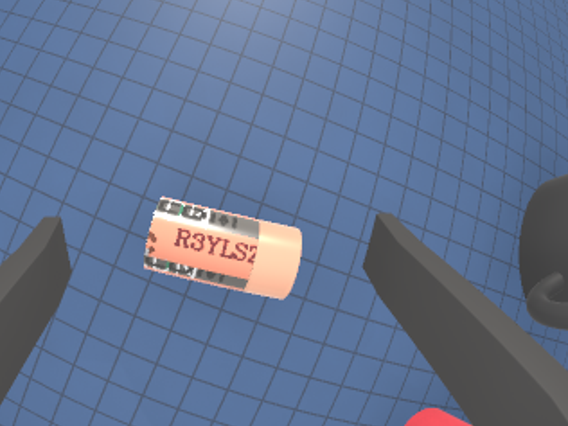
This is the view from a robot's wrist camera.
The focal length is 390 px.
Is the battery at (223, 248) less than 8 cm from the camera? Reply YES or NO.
NO.
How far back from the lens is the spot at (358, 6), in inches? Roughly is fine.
7 in.
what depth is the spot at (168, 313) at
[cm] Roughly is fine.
14 cm.
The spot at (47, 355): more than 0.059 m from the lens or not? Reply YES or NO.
YES.
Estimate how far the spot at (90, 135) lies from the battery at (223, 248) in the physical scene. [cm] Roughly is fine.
7 cm.
